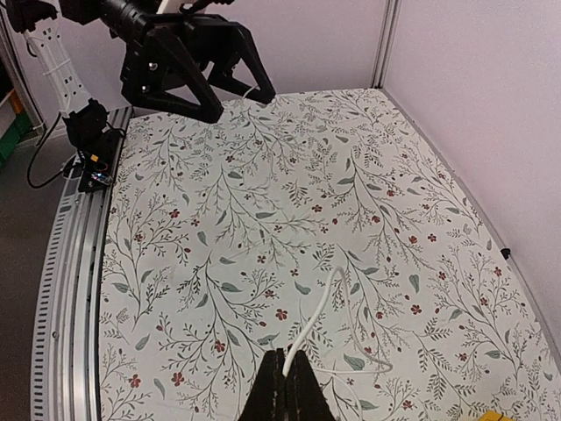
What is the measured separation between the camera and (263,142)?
0.625 metres

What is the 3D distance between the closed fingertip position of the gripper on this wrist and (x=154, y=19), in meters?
0.238

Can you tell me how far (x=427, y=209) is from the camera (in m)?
0.519

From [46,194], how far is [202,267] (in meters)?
0.434

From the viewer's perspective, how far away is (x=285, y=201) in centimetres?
52.4

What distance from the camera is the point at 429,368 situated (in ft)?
1.117

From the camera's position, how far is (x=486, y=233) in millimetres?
484

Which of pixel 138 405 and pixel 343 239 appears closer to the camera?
pixel 138 405

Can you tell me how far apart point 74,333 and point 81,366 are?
0.175 ft

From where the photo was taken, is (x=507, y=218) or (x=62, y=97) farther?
(x=507, y=218)

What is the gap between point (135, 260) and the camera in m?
0.441

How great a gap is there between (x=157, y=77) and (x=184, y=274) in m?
0.312

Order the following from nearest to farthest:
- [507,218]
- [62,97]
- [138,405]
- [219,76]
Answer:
[219,76] → [138,405] → [62,97] → [507,218]

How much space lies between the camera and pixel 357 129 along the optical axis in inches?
26.12

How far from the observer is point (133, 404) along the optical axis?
0.992 ft

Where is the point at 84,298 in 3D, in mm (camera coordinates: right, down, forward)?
(-315, 144, 391)

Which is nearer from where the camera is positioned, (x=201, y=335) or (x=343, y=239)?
(x=201, y=335)

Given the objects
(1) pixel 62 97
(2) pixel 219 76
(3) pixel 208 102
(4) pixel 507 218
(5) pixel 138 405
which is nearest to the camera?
(3) pixel 208 102

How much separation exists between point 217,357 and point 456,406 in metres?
0.339

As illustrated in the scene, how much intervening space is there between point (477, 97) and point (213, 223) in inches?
22.41

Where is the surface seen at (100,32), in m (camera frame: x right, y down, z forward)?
(-0.452, -0.437, 0.560)

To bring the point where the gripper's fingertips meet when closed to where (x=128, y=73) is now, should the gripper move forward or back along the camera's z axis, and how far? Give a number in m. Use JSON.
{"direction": "forward", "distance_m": 0.104}

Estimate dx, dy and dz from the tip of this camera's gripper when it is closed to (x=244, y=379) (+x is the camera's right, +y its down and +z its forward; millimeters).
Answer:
(-49, 166, 245)

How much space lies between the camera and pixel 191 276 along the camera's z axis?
429 millimetres

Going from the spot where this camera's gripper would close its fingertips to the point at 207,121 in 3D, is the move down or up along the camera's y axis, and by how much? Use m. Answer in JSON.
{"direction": "up", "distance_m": 0.114}

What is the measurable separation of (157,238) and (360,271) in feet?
1.094

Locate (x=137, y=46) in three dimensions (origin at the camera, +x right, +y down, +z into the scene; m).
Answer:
(-0.110, -0.123, 0.187)
